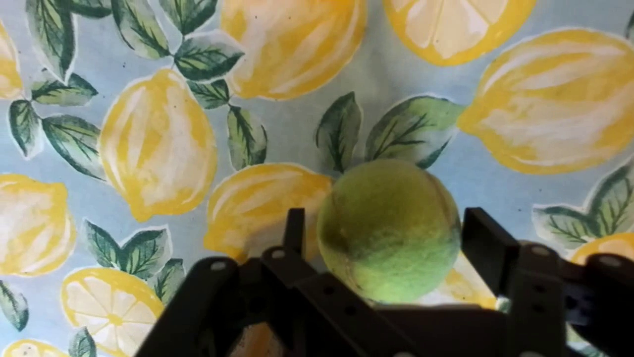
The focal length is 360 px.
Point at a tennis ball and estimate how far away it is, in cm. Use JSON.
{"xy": [389, 228], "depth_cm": 13.6}
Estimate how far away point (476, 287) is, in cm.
21.3
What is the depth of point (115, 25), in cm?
19.2
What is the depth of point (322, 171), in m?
0.201
